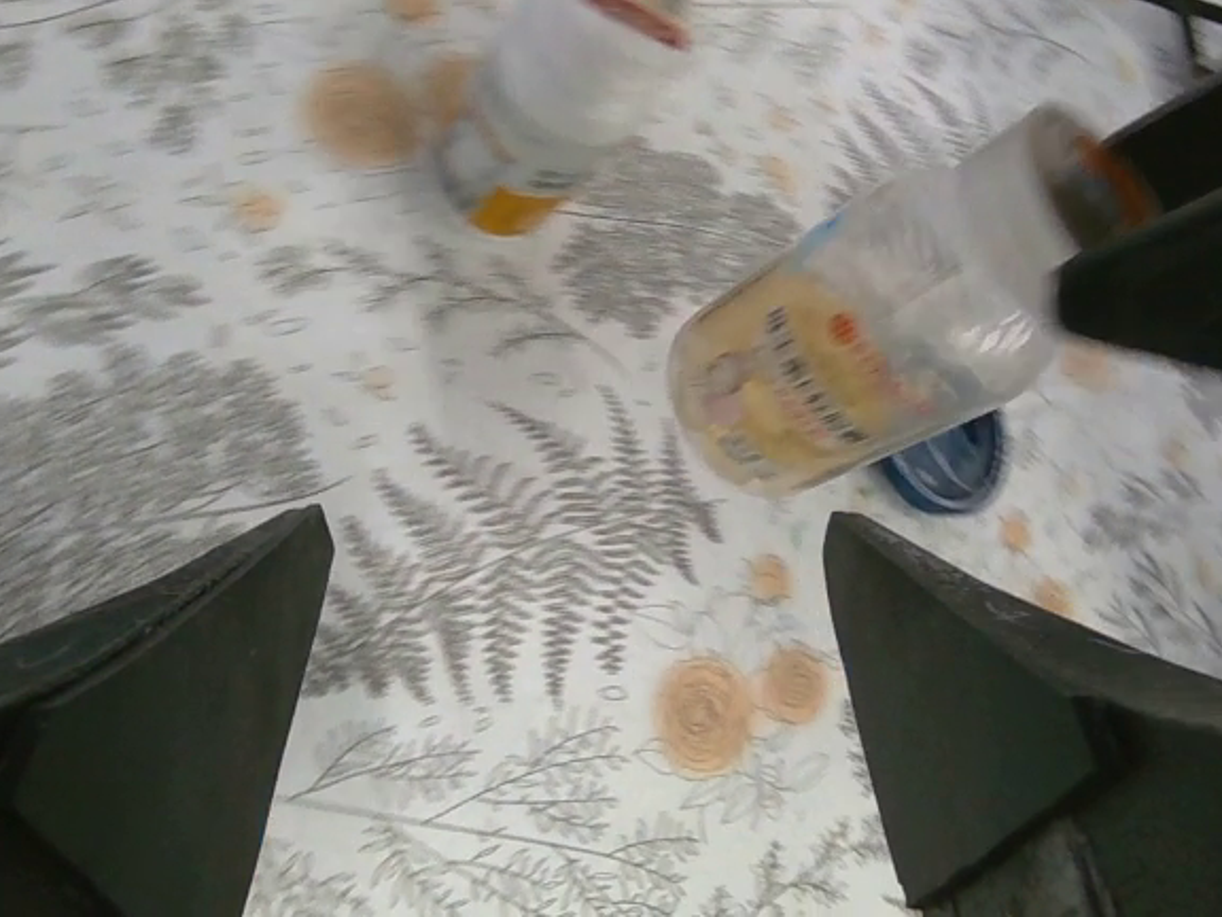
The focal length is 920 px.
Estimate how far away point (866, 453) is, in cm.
19.0
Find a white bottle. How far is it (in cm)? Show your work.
Position in the image: (584, 58)
Opposite edges: (505, 26), (621, 141)
Apparent span = sqrt((621 - 505)^2 + (141 - 26)^2) = 163 px
Physical span: about 4.4 cm
Distance from the camera = focal length * physical span / apparent span = 920 * 4.4 / 163 = 24.8 cm
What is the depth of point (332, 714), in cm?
26.3
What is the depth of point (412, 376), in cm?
29.9
